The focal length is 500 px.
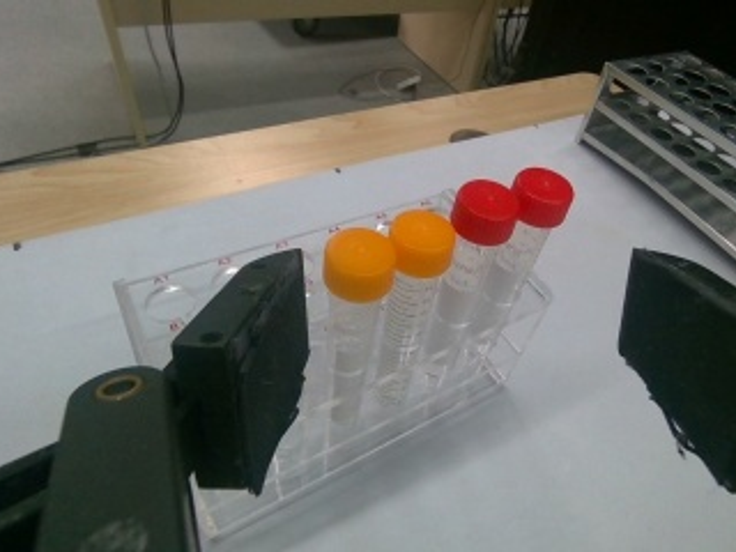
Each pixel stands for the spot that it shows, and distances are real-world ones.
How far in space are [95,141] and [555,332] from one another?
1.591 meters

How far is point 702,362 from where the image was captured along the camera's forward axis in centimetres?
7.6

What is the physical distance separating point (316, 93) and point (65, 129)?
79.7 centimetres

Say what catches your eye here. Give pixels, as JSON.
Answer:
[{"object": "clear plastic rack", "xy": [272, 458]}]

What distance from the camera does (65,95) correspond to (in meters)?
1.685

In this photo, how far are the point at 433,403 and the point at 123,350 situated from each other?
155 millimetres

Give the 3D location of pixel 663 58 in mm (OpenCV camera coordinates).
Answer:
(249, -184, 397)

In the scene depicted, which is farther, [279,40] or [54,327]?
[279,40]

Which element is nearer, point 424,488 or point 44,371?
point 424,488

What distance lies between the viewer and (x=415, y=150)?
0.438 meters

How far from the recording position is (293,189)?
353 mm

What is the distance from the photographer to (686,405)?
80 mm

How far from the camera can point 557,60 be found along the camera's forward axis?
1371 millimetres

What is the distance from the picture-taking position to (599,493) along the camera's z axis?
0.728ft

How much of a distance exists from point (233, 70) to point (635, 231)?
185.3cm

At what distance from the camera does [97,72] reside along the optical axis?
1.802 m

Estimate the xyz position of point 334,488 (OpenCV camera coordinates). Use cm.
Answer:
(-1.4, 9.2, 21.8)

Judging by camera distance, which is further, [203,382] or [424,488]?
[424,488]
